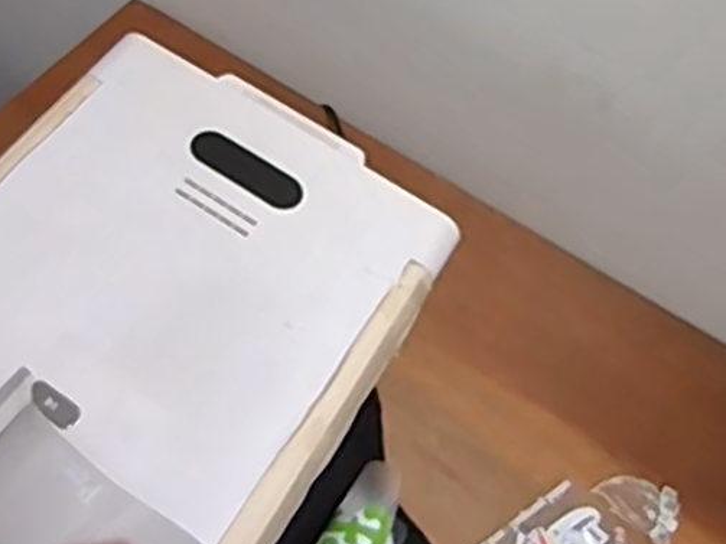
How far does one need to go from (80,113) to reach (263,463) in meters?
0.381

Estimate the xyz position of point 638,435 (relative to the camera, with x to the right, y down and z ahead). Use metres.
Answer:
(0.282, 0.173, 1.049)

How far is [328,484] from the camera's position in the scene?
2.845ft

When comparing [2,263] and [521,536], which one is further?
[521,536]

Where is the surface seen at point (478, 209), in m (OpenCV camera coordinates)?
(0.136, -0.081, 1.175)

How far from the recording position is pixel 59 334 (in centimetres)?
70.8

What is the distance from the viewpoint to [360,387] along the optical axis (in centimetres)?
79.1

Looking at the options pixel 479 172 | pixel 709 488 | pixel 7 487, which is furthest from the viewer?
pixel 479 172

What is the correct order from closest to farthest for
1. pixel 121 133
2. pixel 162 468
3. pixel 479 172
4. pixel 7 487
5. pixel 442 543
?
pixel 7 487 < pixel 162 468 < pixel 121 133 < pixel 442 543 < pixel 479 172

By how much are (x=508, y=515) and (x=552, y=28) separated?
1.732ft

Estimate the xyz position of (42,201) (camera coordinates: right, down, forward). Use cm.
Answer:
(-29.4, -6.5, 75.7)

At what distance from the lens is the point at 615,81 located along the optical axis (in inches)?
40.89

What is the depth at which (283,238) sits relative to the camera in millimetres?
821

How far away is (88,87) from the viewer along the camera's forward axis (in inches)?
33.15

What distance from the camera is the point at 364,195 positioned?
0.868 meters

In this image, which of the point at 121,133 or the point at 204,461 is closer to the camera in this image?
the point at 204,461

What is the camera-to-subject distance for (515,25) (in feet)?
3.454

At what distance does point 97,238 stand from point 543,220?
1.990 ft

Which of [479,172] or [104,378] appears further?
[479,172]

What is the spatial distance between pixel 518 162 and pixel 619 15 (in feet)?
0.696

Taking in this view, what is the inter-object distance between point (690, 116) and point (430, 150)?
11.85 inches

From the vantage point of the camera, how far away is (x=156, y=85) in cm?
84.7

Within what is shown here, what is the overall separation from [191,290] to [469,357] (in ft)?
1.275
